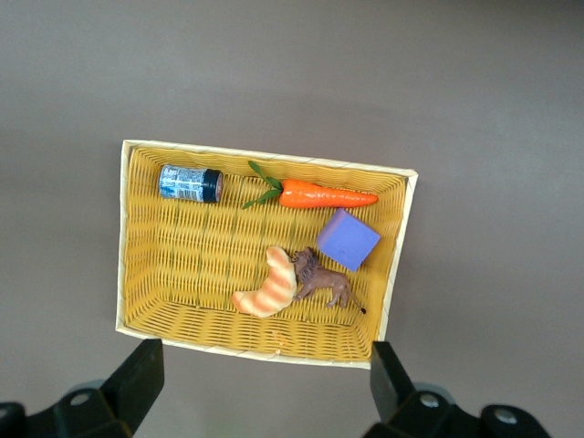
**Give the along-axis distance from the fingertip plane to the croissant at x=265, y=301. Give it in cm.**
35.0 cm

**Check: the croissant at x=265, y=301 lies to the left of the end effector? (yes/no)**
yes

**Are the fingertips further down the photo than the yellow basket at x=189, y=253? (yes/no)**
yes

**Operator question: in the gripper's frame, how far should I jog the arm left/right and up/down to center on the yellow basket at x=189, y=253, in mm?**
left by 148 mm and down by 36 mm

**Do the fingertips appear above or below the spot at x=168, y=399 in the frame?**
above

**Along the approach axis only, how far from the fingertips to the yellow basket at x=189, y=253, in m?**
0.384 m

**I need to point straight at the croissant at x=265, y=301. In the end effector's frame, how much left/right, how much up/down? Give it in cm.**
left by 2.9 cm and down by 10.2 cm

